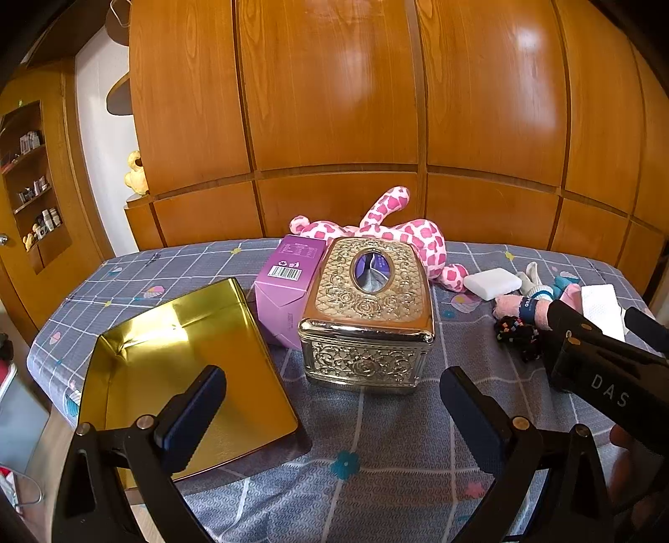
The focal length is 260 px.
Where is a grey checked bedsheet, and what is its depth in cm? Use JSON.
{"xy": [389, 470], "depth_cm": 18.7}
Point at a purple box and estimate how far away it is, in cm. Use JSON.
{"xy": [284, 277], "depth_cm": 27.7}
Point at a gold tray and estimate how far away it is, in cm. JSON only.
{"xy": [145, 361], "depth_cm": 31.2}
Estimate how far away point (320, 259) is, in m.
0.314
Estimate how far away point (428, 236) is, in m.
0.334
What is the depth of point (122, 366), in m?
0.303
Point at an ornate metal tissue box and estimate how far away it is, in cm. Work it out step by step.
Position in the image: (366, 327)
Endpoints: (305, 308), (432, 320)
Size in the image = sqrt((432 - 305)^2 + (320 - 308)^2) = 128 px
Real size ≈ 11.2 cm
Distance = focal length * real size / size in the image = 260 * 11.2 / 128 = 22.8 cm
